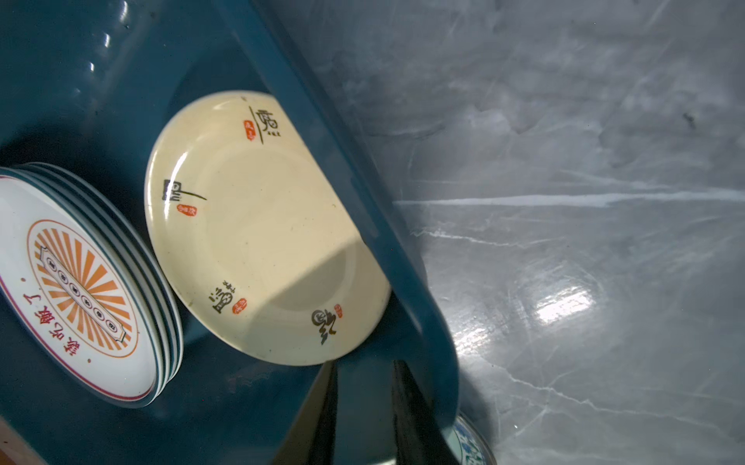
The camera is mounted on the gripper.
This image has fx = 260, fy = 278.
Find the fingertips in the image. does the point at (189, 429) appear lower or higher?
lower
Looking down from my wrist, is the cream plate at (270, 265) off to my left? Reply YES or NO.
YES
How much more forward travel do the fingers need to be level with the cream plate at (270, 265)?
75 millimetres
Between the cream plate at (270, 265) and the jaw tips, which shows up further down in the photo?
the jaw tips
